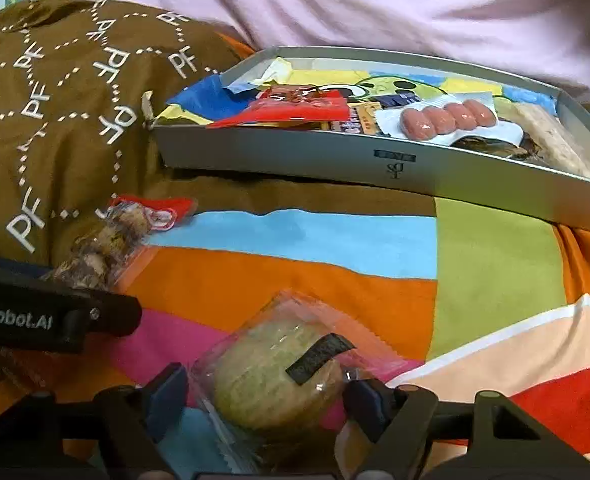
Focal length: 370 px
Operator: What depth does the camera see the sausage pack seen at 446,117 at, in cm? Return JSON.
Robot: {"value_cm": 20.8}
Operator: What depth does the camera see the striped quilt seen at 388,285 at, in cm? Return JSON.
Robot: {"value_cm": 17.1}
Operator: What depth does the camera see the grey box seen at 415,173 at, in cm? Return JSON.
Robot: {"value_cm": 20.1}
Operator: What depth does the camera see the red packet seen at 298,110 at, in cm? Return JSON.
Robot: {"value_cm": 20.3}
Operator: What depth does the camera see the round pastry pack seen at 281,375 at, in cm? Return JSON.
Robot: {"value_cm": 11.0}
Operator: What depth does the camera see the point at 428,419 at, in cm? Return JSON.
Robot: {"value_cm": 7.6}
